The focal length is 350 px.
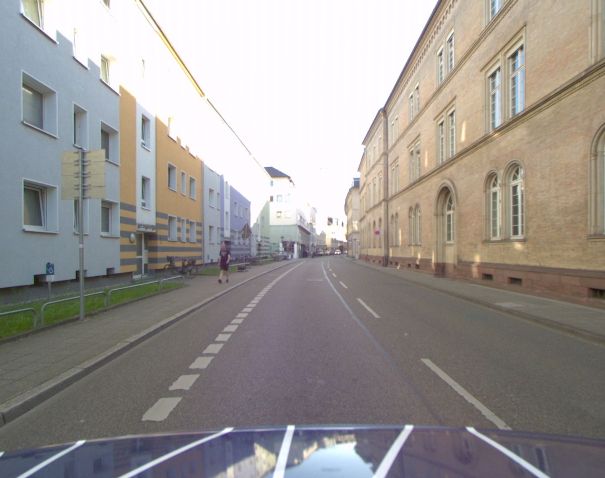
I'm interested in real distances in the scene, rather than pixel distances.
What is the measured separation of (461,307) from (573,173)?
464 centimetres

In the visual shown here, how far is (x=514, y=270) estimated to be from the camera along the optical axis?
40.1ft

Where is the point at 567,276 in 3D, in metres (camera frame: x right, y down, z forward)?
(7.22, 1.02, 9.76)

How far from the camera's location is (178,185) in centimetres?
1945

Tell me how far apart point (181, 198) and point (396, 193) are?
17.3m

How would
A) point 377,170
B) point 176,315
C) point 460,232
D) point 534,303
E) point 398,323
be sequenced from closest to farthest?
point 398,323, point 176,315, point 534,303, point 460,232, point 377,170

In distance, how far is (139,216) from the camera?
1501 cm

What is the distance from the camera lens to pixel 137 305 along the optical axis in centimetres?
948

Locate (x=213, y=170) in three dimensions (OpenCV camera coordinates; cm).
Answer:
(-682, -517, 2672)

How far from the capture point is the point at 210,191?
26288 mm

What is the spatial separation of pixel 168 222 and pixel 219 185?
1033cm

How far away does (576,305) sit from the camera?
920 cm

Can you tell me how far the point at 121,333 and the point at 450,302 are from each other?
32.6 ft

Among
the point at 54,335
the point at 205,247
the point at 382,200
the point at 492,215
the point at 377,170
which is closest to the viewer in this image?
the point at 54,335

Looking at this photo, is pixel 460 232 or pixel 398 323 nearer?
pixel 398 323

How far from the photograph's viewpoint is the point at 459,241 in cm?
1667

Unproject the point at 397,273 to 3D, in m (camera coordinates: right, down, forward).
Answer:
(6.41, 2.33, 23.76)

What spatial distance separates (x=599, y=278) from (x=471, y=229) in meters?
6.98

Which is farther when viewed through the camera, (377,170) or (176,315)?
(377,170)

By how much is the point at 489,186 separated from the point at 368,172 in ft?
89.0

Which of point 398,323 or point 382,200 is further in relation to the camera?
point 382,200

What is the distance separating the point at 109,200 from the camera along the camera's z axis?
12711mm

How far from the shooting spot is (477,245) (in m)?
14.9
